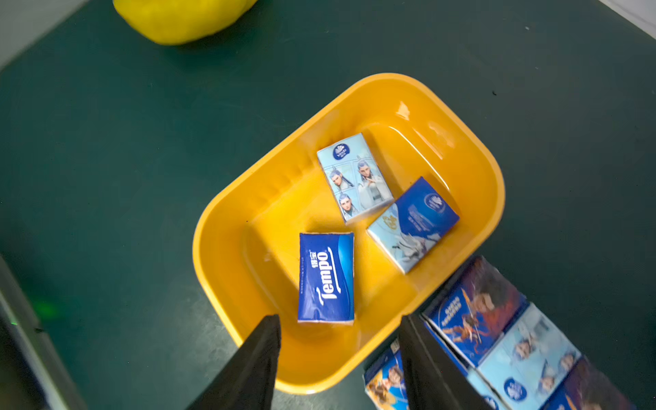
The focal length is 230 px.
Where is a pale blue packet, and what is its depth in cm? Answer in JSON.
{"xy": [356, 181], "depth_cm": 23.5}
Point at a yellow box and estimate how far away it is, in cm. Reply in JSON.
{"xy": [276, 202], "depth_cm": 25.6}
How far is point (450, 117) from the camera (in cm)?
20.8
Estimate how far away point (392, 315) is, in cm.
18.7
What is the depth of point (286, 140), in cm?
20.4
